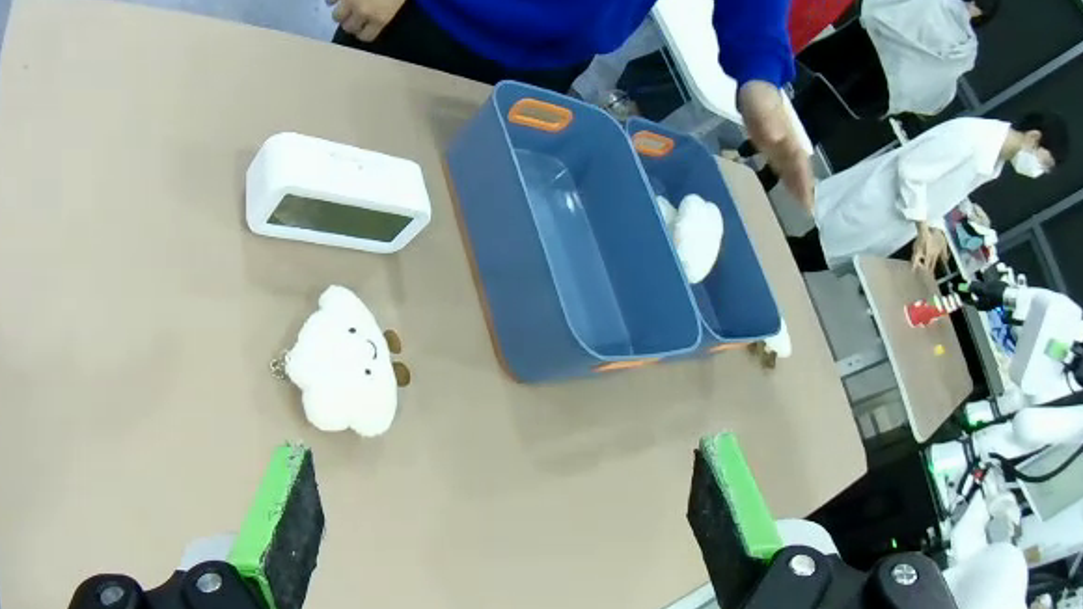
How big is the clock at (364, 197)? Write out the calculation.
True span ≈ 14.4 cm
Edge pixels: (245, 179), (431, 207)
Span in the image = √((431 − 245)² + (207 − 179)²) = 188 px
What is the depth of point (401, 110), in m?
0.65
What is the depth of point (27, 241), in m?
0.36
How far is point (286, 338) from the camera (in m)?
0.47
